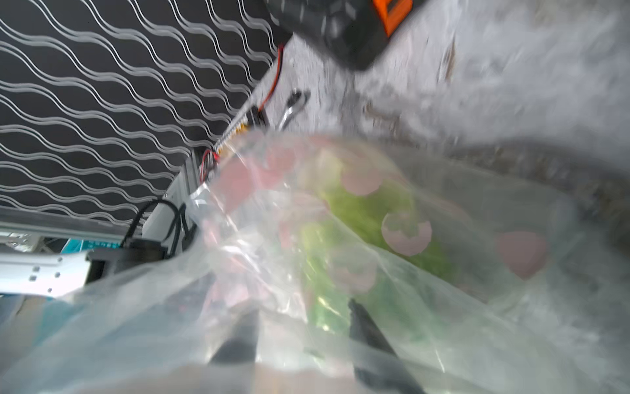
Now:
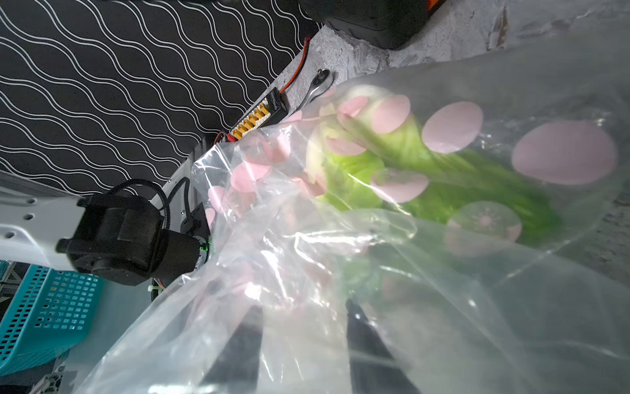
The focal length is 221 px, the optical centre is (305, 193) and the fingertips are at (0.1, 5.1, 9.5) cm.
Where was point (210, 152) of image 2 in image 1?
[202, 189]
